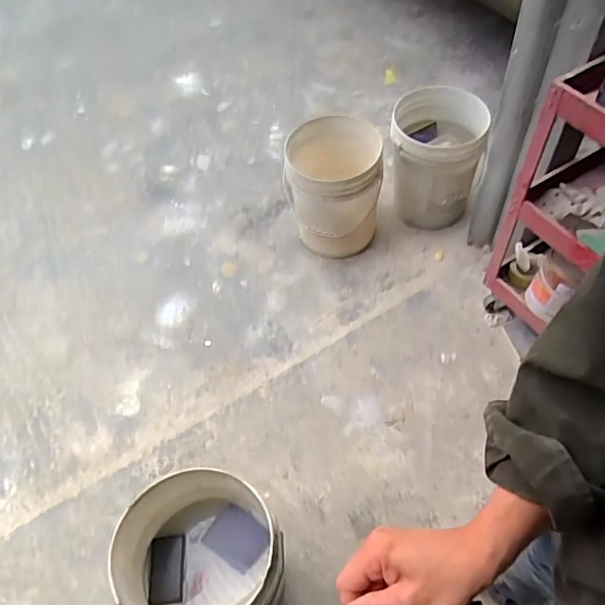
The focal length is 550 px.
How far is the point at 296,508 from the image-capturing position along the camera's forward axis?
1330mm

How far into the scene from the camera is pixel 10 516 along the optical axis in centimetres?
138.4

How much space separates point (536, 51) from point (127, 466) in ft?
4.695

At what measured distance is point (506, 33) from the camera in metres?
1.999

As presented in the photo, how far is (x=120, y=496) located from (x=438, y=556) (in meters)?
1.164

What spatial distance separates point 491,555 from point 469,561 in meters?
0.017

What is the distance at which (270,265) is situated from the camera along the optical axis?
1.739 metres

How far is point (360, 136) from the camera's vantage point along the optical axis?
162.2cm

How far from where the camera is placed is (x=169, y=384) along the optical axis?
5.130 feet

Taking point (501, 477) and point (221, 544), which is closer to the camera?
point (501, 477)

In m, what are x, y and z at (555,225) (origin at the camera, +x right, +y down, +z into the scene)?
(0.584, -0.174, 1.239)

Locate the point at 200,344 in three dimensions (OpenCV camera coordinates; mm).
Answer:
(-298, 129, 1633)

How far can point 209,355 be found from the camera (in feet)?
5.293

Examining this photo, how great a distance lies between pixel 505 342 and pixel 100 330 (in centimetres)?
119.1

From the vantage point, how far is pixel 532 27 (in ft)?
3.954

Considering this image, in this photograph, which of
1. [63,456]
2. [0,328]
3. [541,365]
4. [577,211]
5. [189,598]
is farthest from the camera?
[0,328]

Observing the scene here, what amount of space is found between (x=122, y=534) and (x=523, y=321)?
46.24 inches

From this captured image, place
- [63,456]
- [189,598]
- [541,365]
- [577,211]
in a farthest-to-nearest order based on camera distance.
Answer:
[63,456] > [577,211] > [189,598] > [541,365]

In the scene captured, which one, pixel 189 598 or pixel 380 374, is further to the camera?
pixel 380 374

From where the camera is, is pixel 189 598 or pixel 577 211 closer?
pixel 189 598

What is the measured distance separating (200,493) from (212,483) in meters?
0.068

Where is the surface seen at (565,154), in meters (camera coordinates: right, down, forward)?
(0.646, -0.359, 1.324)

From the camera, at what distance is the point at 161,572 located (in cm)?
110.9
